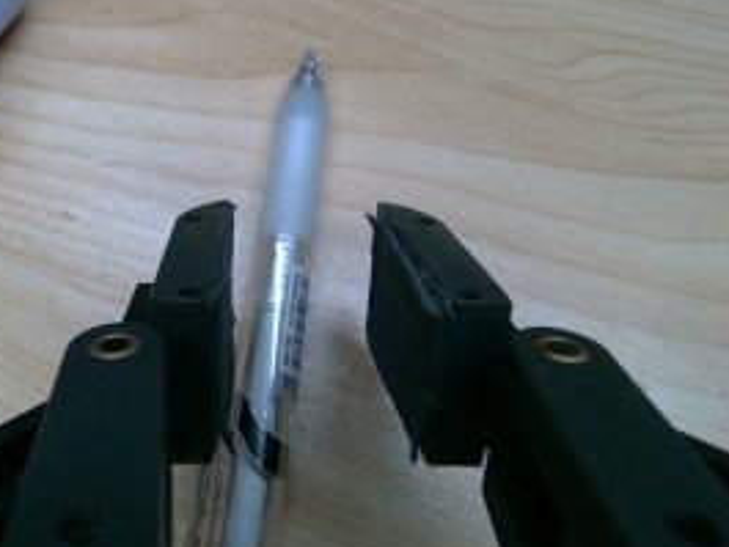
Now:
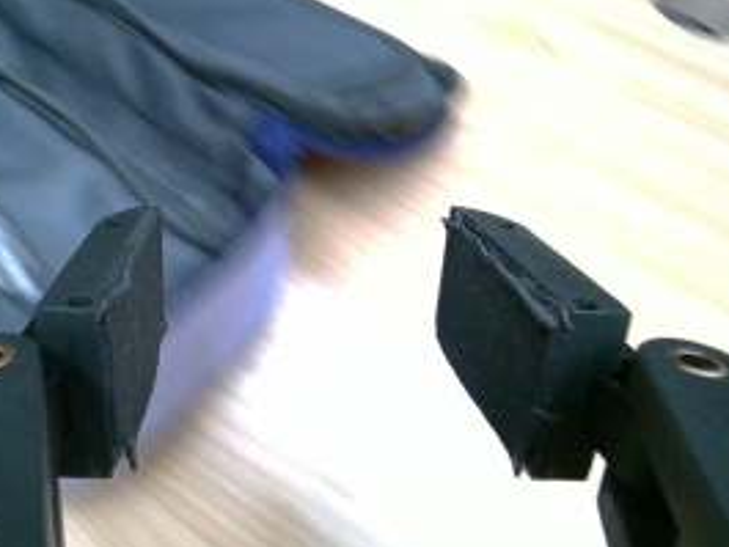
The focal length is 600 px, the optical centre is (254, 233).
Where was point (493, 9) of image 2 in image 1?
out of view
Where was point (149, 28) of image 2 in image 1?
out of view
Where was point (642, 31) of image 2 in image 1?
out of view
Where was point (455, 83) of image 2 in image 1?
out of view
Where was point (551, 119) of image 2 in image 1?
out of view
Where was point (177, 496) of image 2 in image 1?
out of view
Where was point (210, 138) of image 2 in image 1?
out of view
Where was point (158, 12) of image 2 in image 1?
out of view
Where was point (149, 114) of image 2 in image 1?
out of view
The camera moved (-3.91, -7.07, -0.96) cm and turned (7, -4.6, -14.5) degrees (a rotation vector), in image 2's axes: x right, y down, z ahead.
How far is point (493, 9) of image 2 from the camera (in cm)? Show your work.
In image 1: out of view, so can't triangulate
Estimated depth ~ 27.6 cm
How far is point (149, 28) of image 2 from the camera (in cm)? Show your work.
In image 1: out of view, so can't triangulate
Estimated depth ~ 18.9 cm
